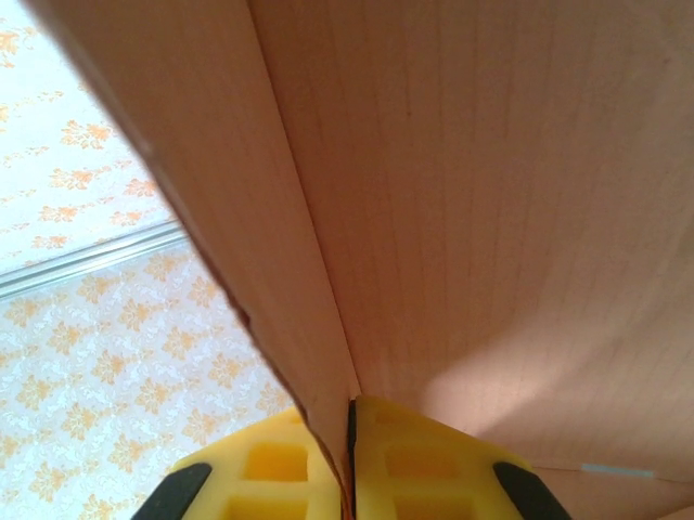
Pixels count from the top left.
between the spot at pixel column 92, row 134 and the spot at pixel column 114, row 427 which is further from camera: My answer is the spot at pixel column 114, row 427.
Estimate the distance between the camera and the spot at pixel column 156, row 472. Estimated at 26.0 inches.
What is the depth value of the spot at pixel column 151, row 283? Approximately 29.1 inches.
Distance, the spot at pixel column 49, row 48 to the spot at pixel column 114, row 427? approx 22.3 inches
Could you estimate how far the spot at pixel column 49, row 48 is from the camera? That's 14.3 inches.
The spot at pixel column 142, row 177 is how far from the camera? That's 23.2 inches.
